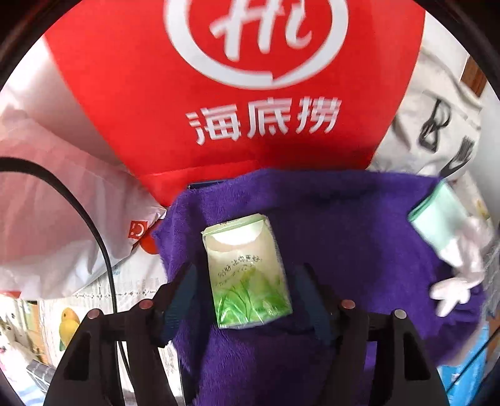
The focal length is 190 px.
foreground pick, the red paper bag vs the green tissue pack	the red paper bag
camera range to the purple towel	15.9cm
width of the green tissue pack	5.2cm
